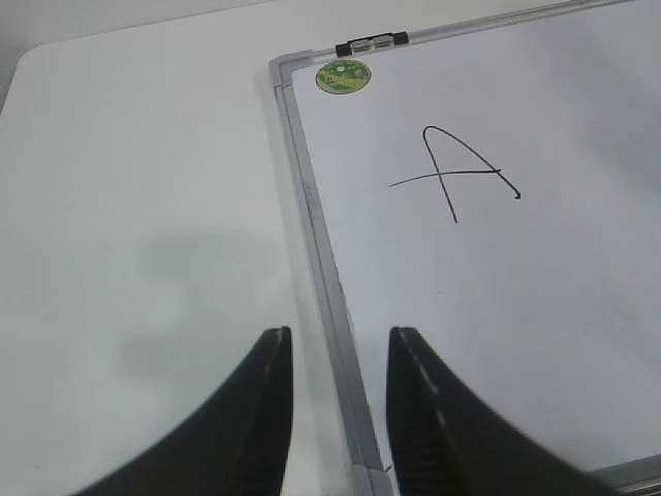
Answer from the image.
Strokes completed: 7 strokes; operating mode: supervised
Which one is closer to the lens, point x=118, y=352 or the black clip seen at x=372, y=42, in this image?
point x=118, y=352

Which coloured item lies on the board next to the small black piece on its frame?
A green oval item

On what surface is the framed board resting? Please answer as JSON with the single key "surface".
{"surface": "white tabletop"}

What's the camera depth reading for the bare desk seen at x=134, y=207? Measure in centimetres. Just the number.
42.9

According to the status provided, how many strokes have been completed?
Seven strokes have been completed.

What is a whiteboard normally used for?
Writing and drawing with erasable markers

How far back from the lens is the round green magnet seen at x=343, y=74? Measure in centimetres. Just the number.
51.6

